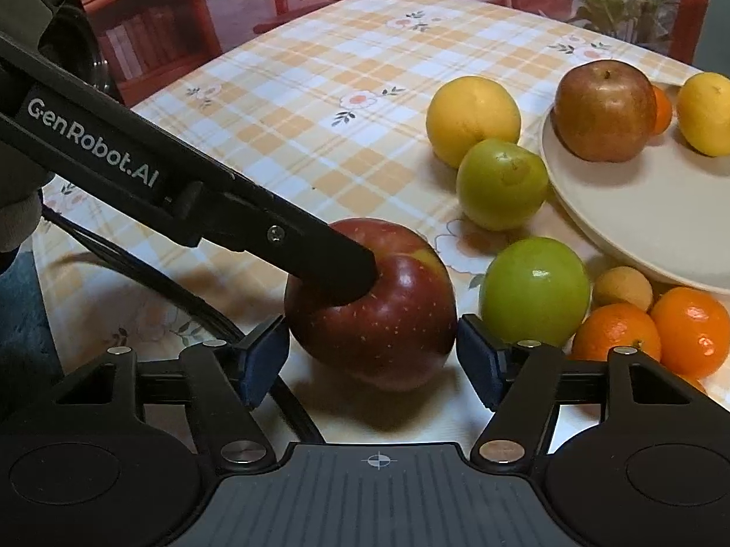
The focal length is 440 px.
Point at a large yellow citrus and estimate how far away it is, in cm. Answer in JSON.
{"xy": [472, 128], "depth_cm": 22.9}
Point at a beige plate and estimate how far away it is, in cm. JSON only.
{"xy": [687, 221], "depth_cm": 20.4}
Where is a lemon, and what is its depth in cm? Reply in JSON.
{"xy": [715, 113], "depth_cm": 20.6}
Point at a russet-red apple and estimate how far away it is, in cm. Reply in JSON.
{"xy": [606, 109], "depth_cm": 21.2}
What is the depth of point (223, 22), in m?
0.641
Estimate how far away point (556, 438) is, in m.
0.137
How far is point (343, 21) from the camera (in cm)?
49.6
